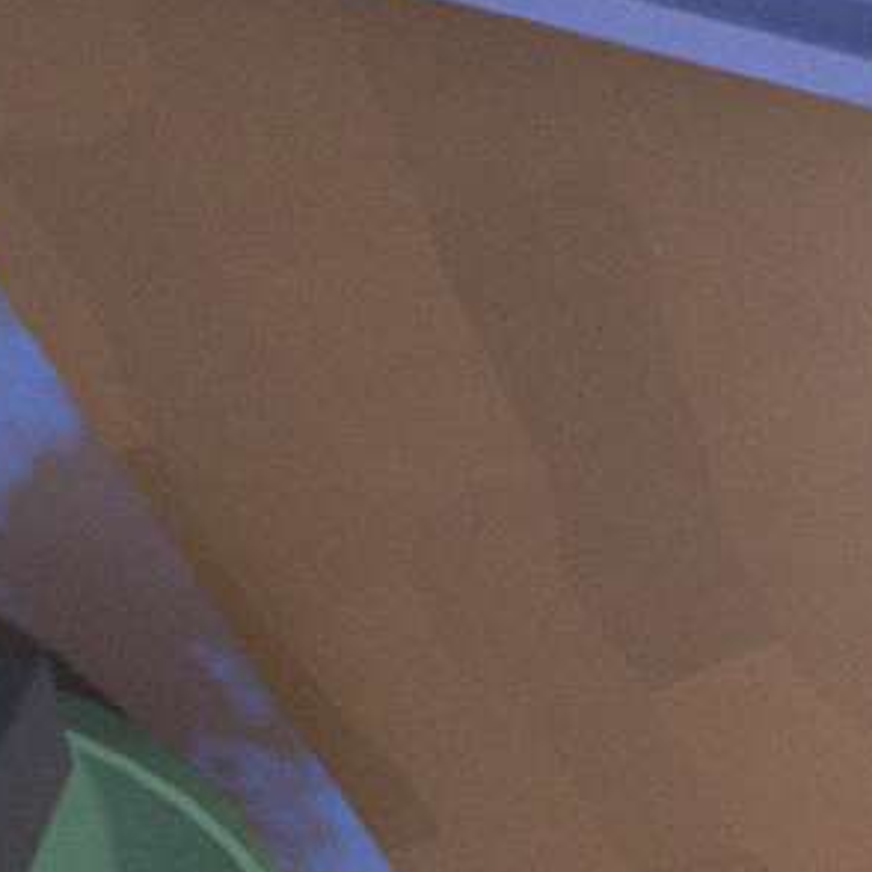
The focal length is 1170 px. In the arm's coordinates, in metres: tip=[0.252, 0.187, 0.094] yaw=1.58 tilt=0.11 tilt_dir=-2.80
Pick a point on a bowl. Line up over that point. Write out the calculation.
Bowl: at (99, 843)
Going straight down, the gripper lands at: (536, 246)
Gap right in the image ≈ -0.095 m
Gap up in the image ≈ -0.142 m
Image right, in the arm's axes = (cos(yaw), sin(yaw)) = (cos(1.58), sin(1.58)) = (-0.009, 1.000)
Image up, in the arm's axes = (-sin(yaw), cos(yaw)) = (-1.000, -0.009)
Move = gap right × image right + gap up × image up = -0.095 × (-0.009, 1.000) + (-0.142) × (-1.000, -0.009) = (0.143, -0.094) m
Target = tip + move = (0.252, 0.187) + (0.143, -0.094) = (0.395, 0.093) m
Distance to move = √(0.143² + (-0.094)²) = 0.171 m
Lined up before the move (within 0.02 m)? 0.171 ≥ 0.02, so no
